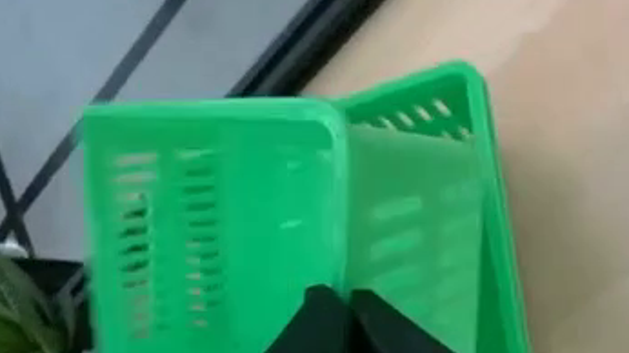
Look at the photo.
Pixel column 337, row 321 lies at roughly 3.6 in from the camera.
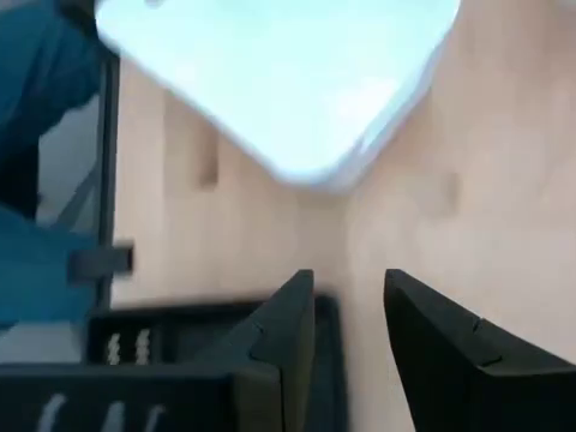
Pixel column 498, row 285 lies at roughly 9.0 in from the camera.
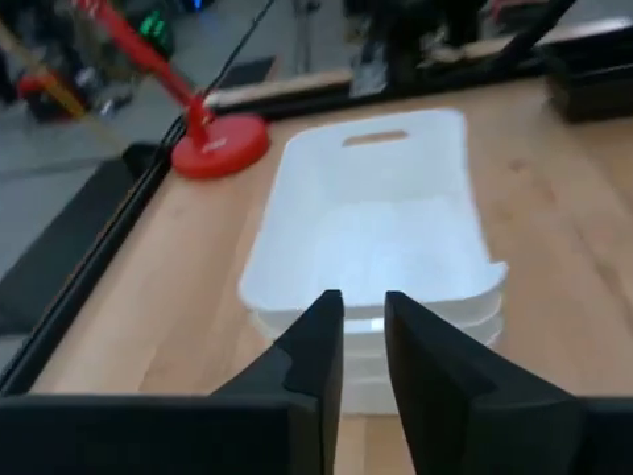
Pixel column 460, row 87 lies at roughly 24.8 in from the camera.
